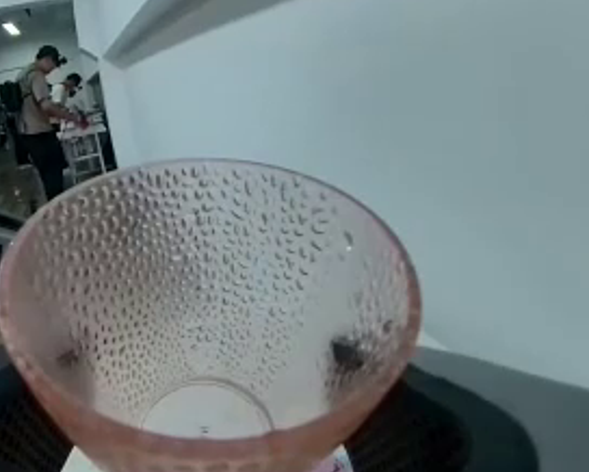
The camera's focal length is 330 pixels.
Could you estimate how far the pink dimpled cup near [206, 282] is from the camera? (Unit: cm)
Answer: approx. 10.3 centimeters
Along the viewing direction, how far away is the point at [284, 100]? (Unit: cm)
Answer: approx. 73.6 centimeters
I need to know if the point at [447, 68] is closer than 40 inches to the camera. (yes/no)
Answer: yes
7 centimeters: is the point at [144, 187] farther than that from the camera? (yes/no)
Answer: yes
